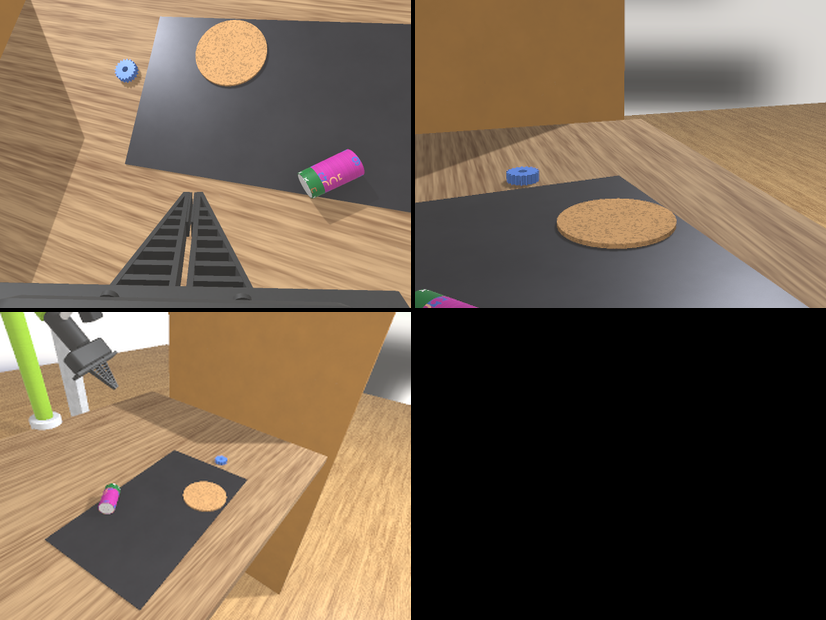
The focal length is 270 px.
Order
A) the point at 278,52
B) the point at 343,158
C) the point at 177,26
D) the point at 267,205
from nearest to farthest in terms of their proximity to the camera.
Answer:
1. the point at 343,158
2. the point at 267,205
3. the point at 278,52
4. the point at 177,26

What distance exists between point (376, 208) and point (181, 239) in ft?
0.957

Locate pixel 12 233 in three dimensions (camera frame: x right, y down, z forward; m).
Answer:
(-0.281, 0.116, 0.387)

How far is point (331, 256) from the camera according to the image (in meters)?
0.303

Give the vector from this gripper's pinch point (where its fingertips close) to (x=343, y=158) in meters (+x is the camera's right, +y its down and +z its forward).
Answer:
(0.156, -0.016, 0.164)

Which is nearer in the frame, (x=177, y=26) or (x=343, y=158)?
(x=343, y=158)

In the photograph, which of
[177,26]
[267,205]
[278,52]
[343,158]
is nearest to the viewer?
[343,158]

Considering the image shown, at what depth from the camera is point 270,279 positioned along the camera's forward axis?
0.310 metres

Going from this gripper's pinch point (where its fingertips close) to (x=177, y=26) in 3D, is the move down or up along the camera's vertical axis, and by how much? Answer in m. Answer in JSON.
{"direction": "up", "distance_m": 0.213}

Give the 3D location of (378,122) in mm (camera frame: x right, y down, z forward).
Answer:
(207, -37, 319)

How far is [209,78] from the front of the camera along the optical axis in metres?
0.369

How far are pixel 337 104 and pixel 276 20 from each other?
0.146 meters

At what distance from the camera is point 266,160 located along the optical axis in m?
0.335

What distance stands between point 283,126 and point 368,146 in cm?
10.1

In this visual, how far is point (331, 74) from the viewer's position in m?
0.341

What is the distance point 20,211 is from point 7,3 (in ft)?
1.497

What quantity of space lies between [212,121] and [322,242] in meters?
0.200

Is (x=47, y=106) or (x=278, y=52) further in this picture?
(x=47, y=106)

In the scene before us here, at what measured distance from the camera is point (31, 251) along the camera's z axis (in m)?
0.376

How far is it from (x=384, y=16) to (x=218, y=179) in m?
0.302

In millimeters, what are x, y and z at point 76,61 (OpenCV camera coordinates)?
(-207, -148, 428)

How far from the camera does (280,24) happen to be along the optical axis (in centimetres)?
36.9

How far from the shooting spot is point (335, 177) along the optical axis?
0.286m

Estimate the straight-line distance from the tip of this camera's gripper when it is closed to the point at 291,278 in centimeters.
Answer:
24.2

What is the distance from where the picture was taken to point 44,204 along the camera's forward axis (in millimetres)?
387

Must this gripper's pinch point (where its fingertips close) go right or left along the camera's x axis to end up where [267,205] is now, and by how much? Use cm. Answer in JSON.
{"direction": "right", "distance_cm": 8.2}
